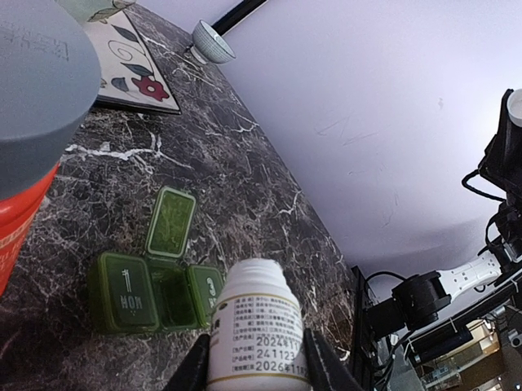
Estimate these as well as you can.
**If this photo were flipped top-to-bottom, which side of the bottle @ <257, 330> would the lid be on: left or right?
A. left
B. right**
A.

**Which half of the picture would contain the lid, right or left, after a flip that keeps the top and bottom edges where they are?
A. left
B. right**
B.

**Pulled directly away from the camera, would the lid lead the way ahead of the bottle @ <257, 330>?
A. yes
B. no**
A.

